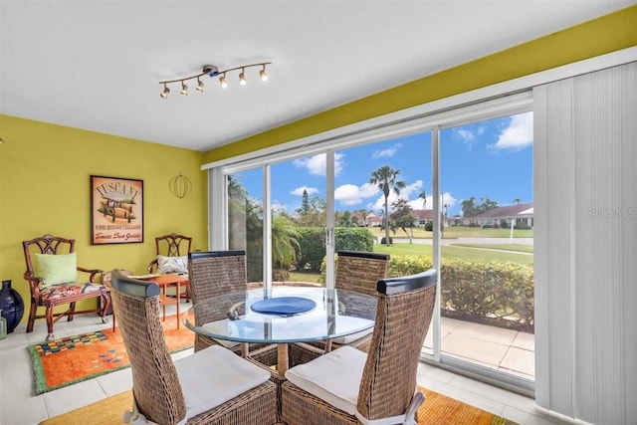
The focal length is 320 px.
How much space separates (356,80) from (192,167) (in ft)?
11.9

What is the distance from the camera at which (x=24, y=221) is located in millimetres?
3789

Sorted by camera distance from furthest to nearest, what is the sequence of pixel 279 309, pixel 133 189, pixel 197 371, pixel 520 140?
pixel 133 189, pixel 520 140, pixel 279 309, pixel 197 371

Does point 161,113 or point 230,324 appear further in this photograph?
point 161,113

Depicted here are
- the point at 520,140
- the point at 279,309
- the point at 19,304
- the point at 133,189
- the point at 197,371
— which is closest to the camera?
the point at 197,371

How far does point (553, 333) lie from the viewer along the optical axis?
2.04m

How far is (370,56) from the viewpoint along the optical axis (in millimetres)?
2389

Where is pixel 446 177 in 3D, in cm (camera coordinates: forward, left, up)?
(278, -111, 30)

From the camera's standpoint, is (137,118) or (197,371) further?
(137,118)

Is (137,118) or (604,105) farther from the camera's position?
(137,118)

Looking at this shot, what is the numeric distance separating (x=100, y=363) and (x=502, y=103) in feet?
12.8

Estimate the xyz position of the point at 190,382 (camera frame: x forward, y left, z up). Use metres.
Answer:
(1.52, 0.61, -0.81)

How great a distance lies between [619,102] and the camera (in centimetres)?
184

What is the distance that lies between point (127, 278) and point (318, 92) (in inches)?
93.8

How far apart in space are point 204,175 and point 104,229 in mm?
1717

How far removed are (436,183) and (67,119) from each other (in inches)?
168

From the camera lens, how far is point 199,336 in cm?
226

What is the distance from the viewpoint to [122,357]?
9.57 ft

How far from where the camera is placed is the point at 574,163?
198cm

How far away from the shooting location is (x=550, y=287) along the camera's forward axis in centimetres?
206

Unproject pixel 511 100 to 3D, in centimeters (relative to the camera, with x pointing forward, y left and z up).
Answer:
(226, -136, 80)

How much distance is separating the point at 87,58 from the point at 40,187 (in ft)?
7.95

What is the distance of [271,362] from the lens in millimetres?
2279
